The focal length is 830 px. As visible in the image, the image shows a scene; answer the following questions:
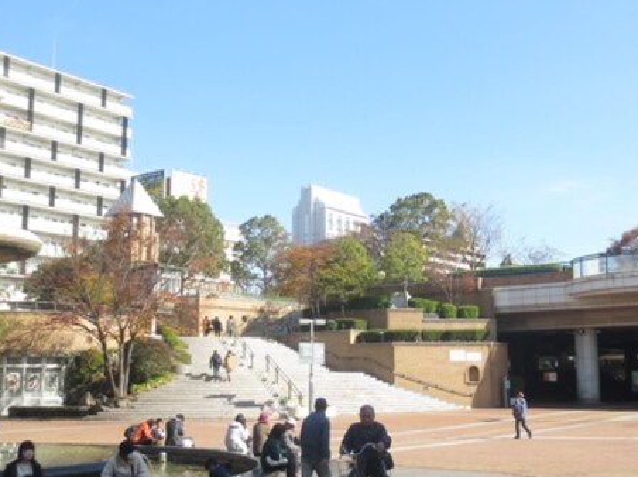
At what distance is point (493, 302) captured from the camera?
150ft

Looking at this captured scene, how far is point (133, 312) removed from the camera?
34.7 metres

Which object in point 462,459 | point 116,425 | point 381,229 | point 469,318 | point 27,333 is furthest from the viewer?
point 381,229

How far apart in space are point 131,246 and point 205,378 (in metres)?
6.89

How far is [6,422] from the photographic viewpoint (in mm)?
32608

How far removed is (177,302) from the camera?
37.5 m

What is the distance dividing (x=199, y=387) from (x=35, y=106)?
52692 millimetres

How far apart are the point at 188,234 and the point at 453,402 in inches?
680

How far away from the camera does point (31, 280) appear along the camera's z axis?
39541mm

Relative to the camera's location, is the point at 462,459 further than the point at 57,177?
No

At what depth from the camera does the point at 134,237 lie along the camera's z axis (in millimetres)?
38026

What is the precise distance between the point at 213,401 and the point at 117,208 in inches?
622

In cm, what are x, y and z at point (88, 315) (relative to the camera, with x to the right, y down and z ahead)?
(-944, 317, 3420)

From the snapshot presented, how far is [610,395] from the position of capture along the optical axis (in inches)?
2098

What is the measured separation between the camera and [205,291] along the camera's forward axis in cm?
5209

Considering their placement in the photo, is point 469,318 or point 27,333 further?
point 469,318

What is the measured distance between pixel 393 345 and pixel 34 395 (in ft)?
55.8

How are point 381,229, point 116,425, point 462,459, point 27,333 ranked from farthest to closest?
1. point 381,229
2. point 27,333
3. point 116,425
4. point 462,459

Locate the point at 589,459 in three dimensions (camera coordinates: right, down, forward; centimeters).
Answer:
(582, 476, 1747)

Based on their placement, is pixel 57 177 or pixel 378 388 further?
pixel 57 177

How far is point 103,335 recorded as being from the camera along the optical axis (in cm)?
3513

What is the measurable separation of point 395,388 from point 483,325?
7578 mm

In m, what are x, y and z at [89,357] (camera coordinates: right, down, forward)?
(-10.43, 5.46, 37.98)
